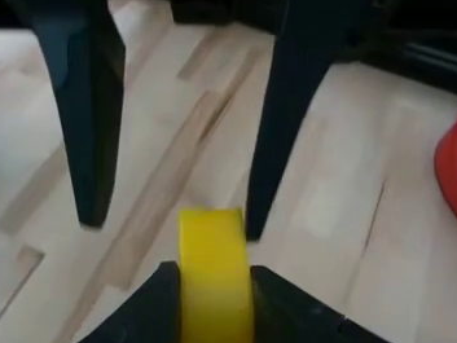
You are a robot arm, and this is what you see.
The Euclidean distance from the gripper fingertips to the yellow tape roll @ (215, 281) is 0.01 m.
